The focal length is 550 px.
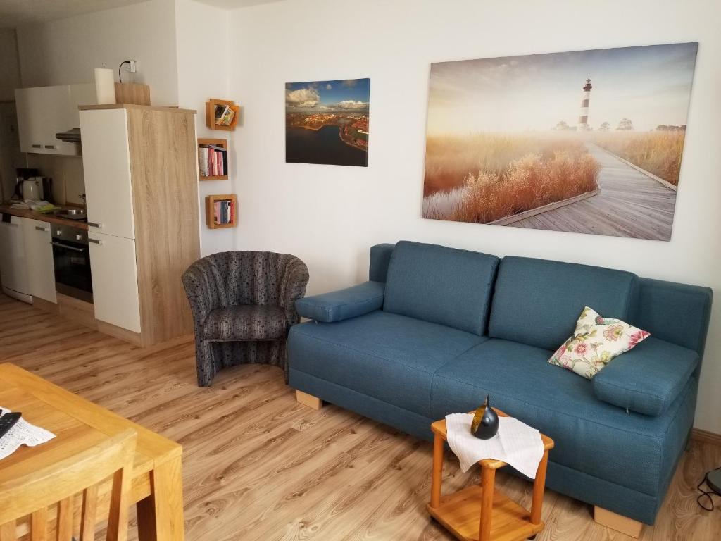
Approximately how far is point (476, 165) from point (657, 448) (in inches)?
73.3

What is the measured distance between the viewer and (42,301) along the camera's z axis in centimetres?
487

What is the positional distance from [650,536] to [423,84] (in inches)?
105

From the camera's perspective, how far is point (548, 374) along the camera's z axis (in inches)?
98.1

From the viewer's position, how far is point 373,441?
285 cm

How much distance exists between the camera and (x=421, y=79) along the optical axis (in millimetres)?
3455

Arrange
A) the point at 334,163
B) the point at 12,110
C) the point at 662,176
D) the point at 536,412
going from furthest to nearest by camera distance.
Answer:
the point at 12,110
the point at 334,163
the point at 662,176
the point at 536,412

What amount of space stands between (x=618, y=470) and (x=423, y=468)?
34.5 inches

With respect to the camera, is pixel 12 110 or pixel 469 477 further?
pixel 12 110

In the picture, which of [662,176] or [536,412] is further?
[662,176]

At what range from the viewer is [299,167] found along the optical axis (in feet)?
13.7

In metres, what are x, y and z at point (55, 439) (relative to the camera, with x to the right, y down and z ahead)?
(-0.75, 0.41, 1.34)

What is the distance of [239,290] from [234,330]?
0.44 m

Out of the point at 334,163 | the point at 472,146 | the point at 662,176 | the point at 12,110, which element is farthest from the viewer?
the point at 12,110

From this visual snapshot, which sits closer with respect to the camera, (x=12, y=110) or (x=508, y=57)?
(x=508, y=57)

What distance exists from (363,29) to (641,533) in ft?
10.6

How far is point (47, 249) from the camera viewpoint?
4637 millimetres

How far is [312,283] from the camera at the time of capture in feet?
14.0

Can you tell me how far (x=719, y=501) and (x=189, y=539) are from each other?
2243 millimetres

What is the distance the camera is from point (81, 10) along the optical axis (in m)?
4.52

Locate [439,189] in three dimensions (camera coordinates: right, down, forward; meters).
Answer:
(0.50, -0.52, 3.47)

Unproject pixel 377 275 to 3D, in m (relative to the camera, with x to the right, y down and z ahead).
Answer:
(0.11, 0.03, 3.62)

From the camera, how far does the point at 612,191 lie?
290 centimetres
